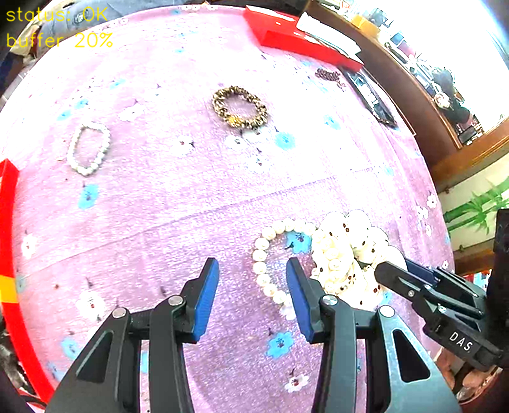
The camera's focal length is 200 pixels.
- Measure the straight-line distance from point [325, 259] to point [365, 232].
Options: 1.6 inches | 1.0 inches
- 1.6 inches
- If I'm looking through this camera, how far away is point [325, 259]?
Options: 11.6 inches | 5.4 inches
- 5.4 inches
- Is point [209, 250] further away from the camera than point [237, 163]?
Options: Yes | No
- No
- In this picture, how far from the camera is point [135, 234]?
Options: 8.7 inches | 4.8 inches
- 4.8 inches
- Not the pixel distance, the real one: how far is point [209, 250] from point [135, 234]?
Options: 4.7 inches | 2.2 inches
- 2.2 inches
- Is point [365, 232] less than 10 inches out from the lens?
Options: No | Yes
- Yes
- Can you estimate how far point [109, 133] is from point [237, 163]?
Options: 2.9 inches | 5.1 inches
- 5.1 inches
